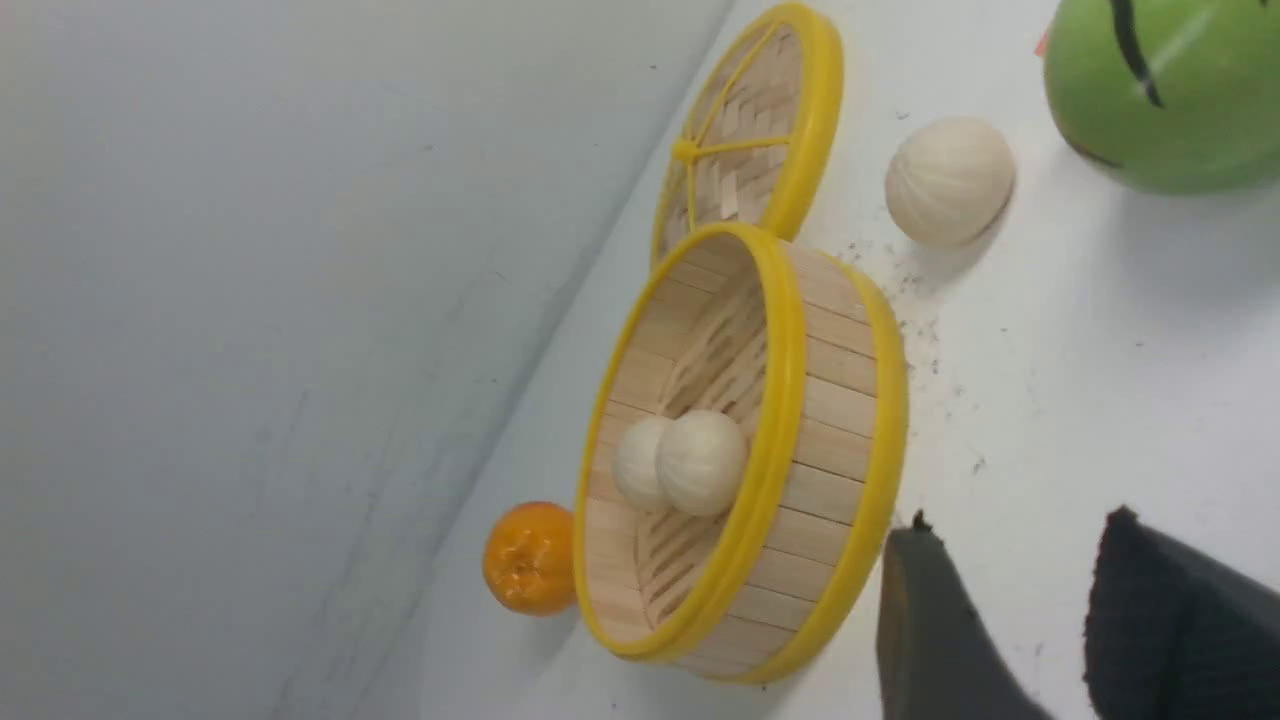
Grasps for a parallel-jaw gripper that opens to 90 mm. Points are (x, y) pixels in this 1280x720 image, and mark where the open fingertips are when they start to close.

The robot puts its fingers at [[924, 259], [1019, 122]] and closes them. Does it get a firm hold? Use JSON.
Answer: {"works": true}

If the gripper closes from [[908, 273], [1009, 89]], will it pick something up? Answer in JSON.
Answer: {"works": true}

